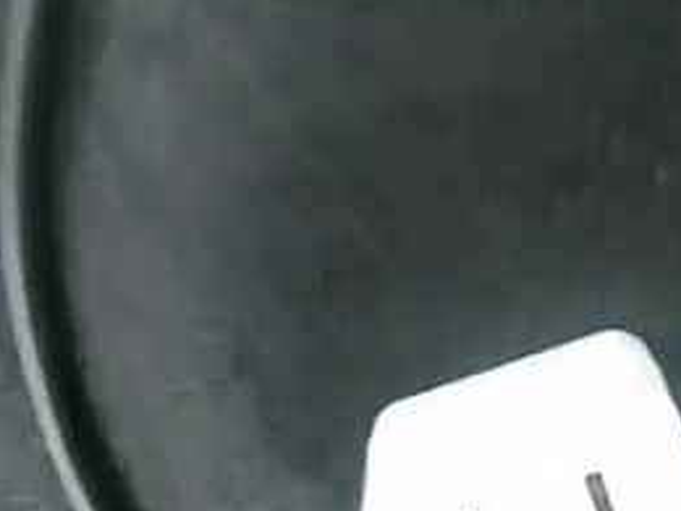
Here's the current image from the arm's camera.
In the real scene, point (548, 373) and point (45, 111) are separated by 55 mm, point to point.
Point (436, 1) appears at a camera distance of 114 mm.
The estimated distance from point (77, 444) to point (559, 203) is 57 mm.
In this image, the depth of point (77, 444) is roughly 128 mm.
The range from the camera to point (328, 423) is 125 mm.
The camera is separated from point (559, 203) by 118 mm.
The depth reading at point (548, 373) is 115 mm.
